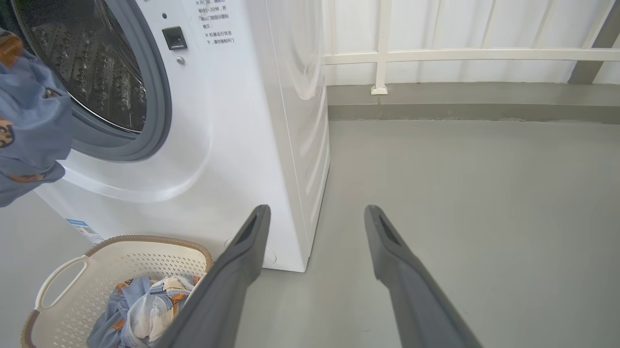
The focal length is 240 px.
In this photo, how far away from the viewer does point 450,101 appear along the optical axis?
3.009 ft

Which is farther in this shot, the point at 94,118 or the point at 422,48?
the point at 422,48

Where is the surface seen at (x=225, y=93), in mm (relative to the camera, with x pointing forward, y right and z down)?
(260, -90, -87)

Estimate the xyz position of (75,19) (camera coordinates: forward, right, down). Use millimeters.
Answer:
(460, -478, -316)

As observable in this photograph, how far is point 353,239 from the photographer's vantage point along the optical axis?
0.567 meters

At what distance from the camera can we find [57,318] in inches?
15.16

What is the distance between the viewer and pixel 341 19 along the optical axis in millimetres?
943

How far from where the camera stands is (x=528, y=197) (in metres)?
0.601

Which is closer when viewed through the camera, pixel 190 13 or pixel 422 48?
pixel 190 13

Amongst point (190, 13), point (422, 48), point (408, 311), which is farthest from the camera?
point (422, 48)

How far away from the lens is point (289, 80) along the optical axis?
1.074ft

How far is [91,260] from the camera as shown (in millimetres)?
449

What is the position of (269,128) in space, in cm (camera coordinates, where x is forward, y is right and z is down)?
(28.0, -4.6, -5.2)

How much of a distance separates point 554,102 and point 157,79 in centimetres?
122.1

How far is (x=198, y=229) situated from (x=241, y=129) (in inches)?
10.47

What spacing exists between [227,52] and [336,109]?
0.820 m

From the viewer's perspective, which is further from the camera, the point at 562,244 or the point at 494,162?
the point at 494,162

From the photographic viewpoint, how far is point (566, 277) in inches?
17.19

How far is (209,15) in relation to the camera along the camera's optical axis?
0.699 ft

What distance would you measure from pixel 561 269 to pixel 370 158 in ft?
1.724

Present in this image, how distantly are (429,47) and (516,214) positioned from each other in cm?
71.5

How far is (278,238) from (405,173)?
0.475 m

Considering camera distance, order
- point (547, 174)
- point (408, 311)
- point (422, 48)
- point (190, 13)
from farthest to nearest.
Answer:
1. point (422, 48)
2. point (547, 174)
3. point (190, 13)
4. point (408, 311)
